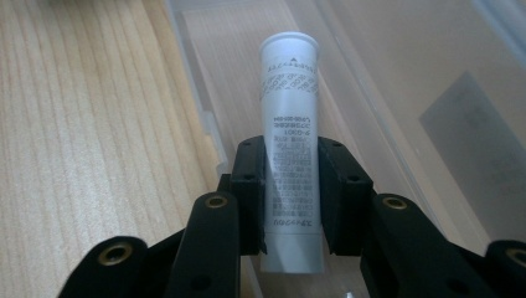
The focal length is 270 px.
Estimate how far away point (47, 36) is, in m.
0.127
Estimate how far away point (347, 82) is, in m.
0.145
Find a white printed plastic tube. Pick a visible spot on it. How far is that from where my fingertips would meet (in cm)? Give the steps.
Where the fingertips would meet: pixel (283, 164), depth ≈ 11.2 cm
White printed plastic tube: pixel (289, 49), depth ≈ 10.2 cm
Ahead = object depth - fingertip depth = 10.2 - 11.2 = -1.0 cm
Right of the fingertips ≈ 0.1 cm
Down from the fingertips ≈ -4.4 cm
Total distance = sqrt(ahead^2 + right^2 + down^2) = sqrt((-1.0)^2 + 0.1^2 + (-4.4)^2) = 4.5 cm
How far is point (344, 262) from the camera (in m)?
0.102
